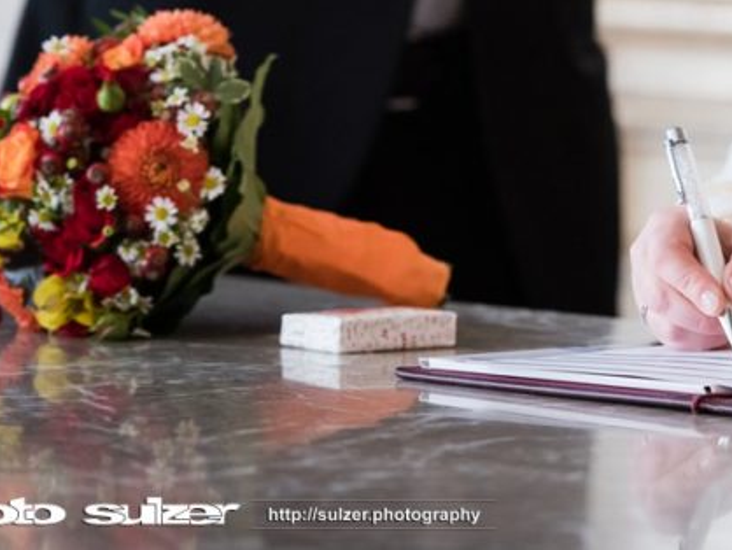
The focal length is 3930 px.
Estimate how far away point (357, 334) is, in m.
2.075
